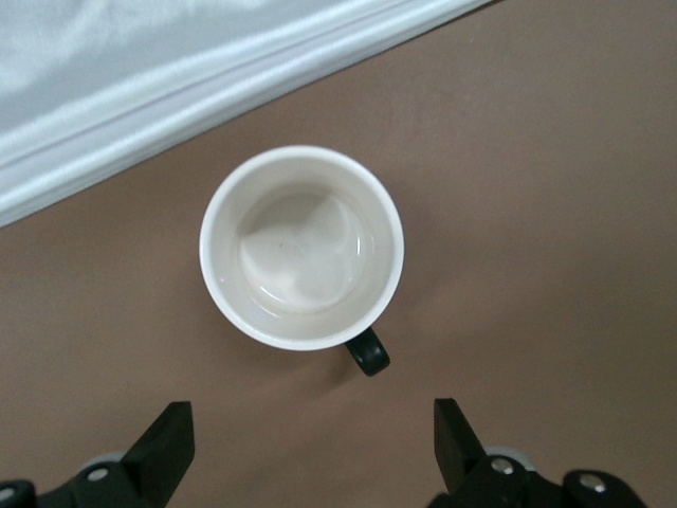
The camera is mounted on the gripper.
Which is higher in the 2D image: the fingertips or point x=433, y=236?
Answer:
point x=433, y=236
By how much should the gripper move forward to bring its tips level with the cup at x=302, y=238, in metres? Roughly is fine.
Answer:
around 0.11 metres
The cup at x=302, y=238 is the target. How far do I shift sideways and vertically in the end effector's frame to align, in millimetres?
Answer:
left by 13 millimetres, up by 59 millimetres
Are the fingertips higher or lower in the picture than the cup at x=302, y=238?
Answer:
lower
